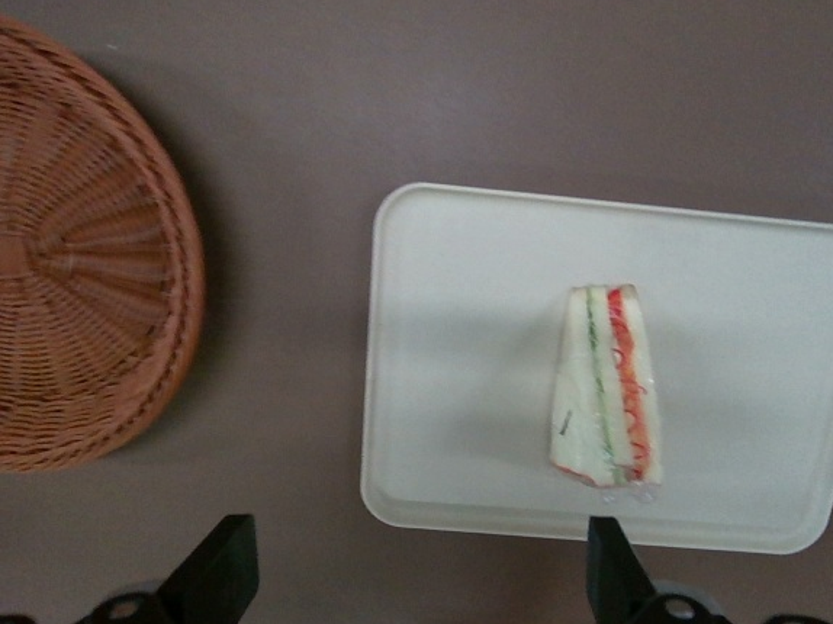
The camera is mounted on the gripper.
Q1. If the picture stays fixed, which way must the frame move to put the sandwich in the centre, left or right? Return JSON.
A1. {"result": "right"}

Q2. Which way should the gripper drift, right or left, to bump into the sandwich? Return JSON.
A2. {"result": "right"}

